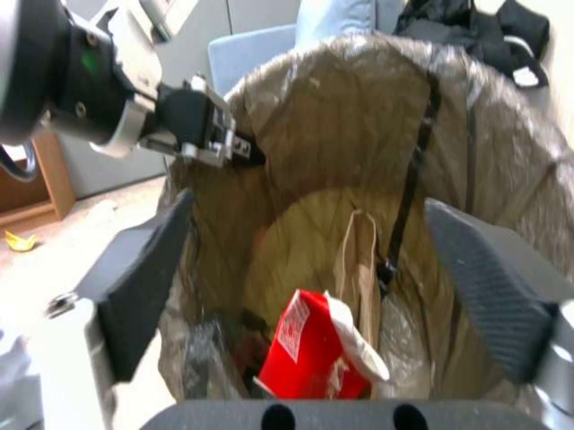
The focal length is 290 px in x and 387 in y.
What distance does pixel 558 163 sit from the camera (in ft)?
0.499

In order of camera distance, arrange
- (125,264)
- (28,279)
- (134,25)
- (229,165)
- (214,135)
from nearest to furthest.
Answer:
(125,264) < (134,25) < (214,135) < (229,165) < (28,279)

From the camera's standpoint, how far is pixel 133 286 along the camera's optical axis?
3.15 inches

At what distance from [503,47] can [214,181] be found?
83.6 cm

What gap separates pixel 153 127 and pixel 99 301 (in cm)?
12.1

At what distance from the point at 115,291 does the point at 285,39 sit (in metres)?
1.844

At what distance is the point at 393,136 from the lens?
0.270m

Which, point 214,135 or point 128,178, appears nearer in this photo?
point 214,135

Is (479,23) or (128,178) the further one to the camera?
(128,178)

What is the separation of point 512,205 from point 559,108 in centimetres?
87.9

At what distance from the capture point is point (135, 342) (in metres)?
0.082

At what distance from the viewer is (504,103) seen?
18.1cm

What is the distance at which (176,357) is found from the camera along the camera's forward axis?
0.219 metres

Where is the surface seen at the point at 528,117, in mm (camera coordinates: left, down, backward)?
(-139, -43, -168)

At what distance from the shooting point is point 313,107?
0.847ft

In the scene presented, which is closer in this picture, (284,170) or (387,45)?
(387,45)

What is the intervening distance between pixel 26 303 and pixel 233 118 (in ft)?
3.476

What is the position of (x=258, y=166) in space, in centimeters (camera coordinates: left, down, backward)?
(2.7, -3.4, -26.9)

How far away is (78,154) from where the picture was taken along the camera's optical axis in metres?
1.454

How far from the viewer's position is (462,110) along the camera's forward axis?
211mm

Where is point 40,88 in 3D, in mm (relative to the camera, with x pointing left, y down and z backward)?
(104, -41, -122)

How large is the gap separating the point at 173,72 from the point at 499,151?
5.564ft

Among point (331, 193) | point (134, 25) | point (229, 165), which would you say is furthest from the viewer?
point (331, 193)
